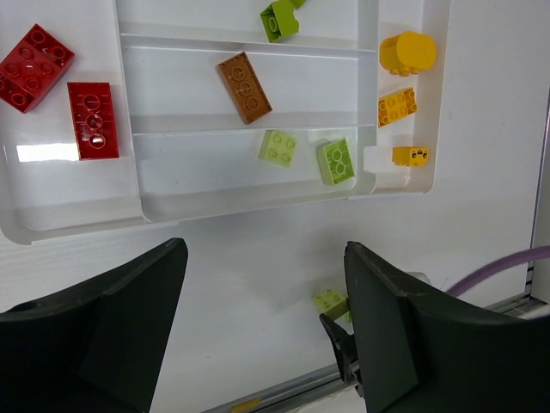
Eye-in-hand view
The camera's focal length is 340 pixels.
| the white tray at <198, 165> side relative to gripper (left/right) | left |
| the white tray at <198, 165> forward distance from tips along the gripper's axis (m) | 0.171 |
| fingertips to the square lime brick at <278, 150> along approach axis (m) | 0.193 |
